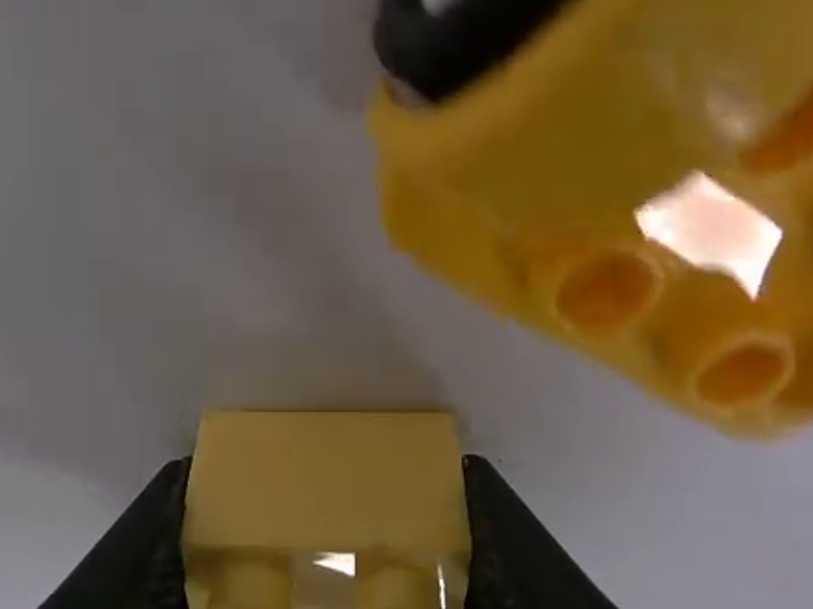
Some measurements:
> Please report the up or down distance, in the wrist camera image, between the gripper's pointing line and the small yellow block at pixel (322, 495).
12 mm up
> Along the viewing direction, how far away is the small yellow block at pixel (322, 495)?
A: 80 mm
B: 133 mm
A: 80 mm
